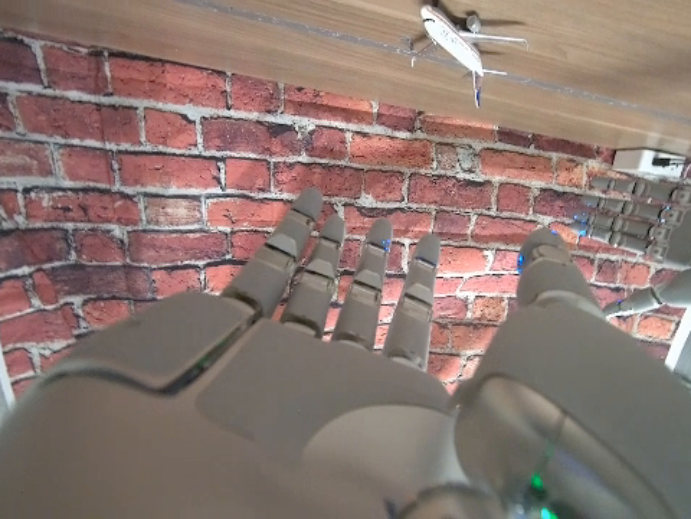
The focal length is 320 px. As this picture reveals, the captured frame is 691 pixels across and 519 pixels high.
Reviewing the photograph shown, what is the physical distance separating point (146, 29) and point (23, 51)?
284 millimetres

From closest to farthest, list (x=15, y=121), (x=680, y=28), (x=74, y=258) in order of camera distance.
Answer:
(x=680, y=28) → (x=15, y=121) → (x=74, y=258)

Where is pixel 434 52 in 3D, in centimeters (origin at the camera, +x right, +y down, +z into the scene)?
(10.3, -21.9, 36.7)

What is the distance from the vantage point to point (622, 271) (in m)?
0.778

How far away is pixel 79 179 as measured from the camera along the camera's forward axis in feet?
2.092

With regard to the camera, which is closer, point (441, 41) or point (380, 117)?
point (441, 41)

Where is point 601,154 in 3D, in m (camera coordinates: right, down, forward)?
(0.638, -0.240, 0.747)

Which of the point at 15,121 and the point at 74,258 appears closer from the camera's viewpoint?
the point at 15,121

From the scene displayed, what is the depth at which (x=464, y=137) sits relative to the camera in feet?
2.239

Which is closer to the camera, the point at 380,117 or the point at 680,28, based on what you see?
the point at 680,28

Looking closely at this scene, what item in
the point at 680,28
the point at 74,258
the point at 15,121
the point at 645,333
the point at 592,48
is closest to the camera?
the point at 680,28

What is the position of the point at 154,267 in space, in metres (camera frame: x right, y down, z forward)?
(-0.384, 0.016, 0.692)

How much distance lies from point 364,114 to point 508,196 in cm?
35.9

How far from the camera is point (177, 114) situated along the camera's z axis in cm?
62.2

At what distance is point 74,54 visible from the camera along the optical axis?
58.8 centimetres

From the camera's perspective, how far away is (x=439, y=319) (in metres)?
0.769

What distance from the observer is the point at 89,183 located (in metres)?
0.641

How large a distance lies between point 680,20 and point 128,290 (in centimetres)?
87.8

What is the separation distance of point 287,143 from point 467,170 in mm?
384

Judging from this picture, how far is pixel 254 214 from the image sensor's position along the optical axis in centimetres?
70.5

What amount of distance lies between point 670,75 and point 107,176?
2.821 feet

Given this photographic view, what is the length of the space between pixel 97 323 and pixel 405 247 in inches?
25.86

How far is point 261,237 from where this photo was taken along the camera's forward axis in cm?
71.6
